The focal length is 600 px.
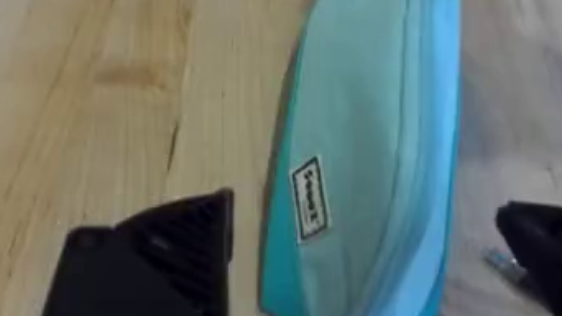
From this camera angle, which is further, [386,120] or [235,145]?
[235,145]

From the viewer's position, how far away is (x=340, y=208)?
234 millimetres

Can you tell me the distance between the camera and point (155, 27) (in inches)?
13.50

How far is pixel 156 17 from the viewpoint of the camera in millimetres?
348

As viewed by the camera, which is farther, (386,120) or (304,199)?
(304,199)

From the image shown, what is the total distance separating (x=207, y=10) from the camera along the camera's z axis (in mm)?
360

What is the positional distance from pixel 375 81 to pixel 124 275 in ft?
0.478

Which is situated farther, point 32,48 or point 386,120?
point 32,48

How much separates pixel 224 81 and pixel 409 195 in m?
0.154

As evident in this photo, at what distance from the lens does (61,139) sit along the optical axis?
0.939 ft

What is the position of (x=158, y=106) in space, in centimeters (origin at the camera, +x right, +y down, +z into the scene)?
(-6.5, -2.7, 31.1)

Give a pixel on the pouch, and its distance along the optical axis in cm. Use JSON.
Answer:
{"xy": [375, 208], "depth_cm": 21.7}

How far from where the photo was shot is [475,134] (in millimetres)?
351

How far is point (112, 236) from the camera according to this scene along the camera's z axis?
0.438 feet

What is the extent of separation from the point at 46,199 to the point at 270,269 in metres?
0.106

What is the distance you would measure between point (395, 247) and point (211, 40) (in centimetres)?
18.8

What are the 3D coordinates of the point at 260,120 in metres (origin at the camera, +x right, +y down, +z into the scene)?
(-0.011, -0.020, 0.320)

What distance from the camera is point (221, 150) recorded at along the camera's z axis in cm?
30.3
